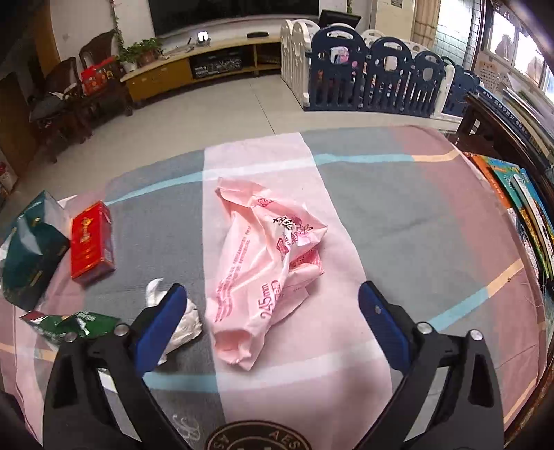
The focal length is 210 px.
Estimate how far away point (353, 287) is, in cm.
15.7
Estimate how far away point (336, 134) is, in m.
0.27
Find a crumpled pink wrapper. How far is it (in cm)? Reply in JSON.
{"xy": [267, 273], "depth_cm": 11.8}
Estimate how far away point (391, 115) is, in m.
1.25
